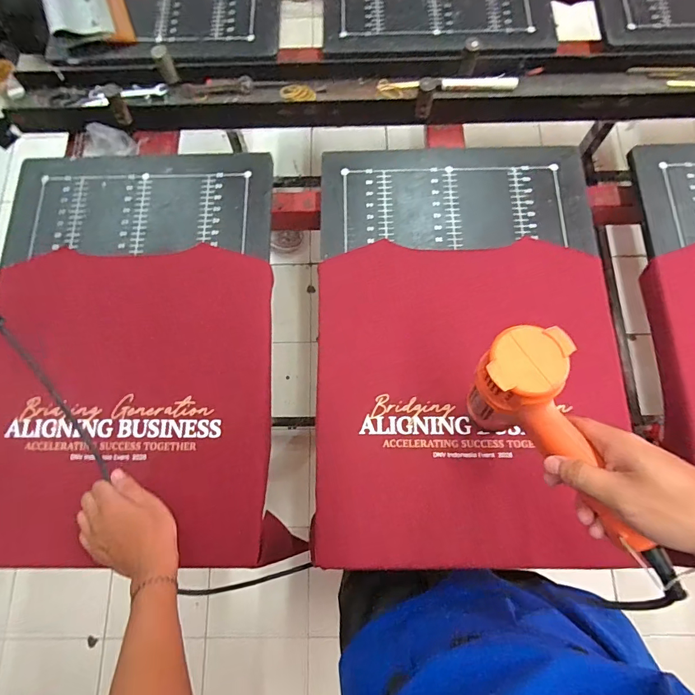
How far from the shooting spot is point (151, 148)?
2.343 ft

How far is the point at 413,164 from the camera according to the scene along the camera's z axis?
0.667 m

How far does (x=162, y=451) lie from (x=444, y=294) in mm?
441

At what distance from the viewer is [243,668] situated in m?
1.236

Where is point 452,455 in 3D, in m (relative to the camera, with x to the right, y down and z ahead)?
(0.135, 0.139, 0.531)

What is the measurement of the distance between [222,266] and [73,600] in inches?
63.36

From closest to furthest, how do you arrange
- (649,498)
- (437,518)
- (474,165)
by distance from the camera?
(649,498)
(437,518)
(474,165)

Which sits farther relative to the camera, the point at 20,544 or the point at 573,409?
the point at 20,544

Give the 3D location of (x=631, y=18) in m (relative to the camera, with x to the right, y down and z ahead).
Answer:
(0.492, -0.568, 0.750)

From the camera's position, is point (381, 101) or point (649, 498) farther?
point (381, 101)

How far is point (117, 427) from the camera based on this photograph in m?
0.550

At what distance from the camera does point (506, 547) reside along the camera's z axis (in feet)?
1.634

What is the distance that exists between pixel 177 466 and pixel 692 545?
519 millimetres

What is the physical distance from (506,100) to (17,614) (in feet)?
6.559

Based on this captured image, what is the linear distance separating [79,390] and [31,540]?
28.1 cm

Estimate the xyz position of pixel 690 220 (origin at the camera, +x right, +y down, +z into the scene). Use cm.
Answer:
(50.6, -18.6, 62.7)

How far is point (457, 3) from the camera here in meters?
0.768

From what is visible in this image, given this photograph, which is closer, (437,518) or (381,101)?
(437,518)

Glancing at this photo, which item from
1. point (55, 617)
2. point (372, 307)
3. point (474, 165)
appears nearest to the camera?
point (372, 307)

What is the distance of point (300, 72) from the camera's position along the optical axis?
0.708 metres

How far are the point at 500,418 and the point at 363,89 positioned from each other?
1.953ft

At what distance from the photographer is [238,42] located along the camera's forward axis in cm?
74.8

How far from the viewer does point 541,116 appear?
72.5 cm
